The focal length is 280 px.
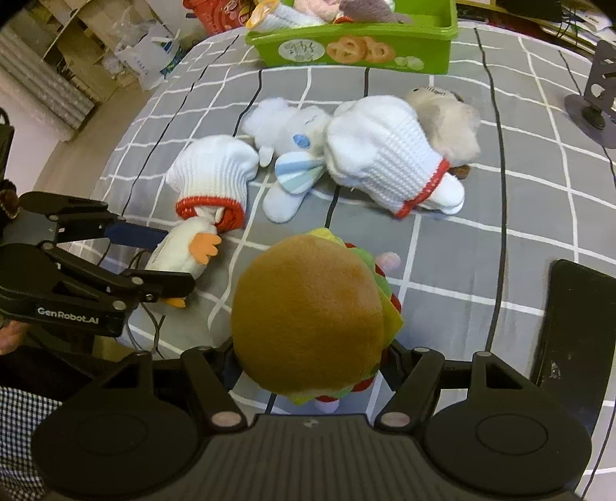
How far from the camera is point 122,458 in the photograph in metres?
0.036

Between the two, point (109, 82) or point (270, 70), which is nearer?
point (270, 70)

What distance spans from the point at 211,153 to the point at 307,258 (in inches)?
6.60

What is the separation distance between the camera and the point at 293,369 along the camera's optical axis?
9.5 cm

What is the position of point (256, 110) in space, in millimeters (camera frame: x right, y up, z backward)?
(-48, 143, -230)

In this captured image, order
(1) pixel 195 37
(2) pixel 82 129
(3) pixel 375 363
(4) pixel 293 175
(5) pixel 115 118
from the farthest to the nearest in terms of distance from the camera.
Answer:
(2) pixel 82 129 > (5) pixel 115 118 > (1) pixel 195 37 > (4) pixel 293 175 > (3) pixel 375 363

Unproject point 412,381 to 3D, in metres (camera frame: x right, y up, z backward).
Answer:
(0.029, -0.032, -0.072)

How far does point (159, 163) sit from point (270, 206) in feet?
0.670

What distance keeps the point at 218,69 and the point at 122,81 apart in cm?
154.7

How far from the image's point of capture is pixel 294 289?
9.4 centimetres

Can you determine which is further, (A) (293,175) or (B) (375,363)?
(A) (293,175)

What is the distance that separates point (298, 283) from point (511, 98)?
30.9cm

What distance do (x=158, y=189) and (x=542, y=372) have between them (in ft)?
1.348

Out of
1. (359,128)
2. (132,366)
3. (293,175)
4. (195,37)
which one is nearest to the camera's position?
(132,366)

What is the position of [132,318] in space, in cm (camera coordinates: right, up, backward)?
(-18.6, -5.4, -25.7)

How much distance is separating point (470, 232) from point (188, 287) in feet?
0.671

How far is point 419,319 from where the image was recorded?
0.185 m

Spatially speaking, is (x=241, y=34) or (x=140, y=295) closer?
(x=140, y=295)

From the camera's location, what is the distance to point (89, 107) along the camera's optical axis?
139.5 cm

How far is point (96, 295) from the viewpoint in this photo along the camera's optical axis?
113 mm

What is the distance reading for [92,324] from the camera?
0.109 m

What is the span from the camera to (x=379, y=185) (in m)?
0.180

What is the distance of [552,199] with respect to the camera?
0.173m
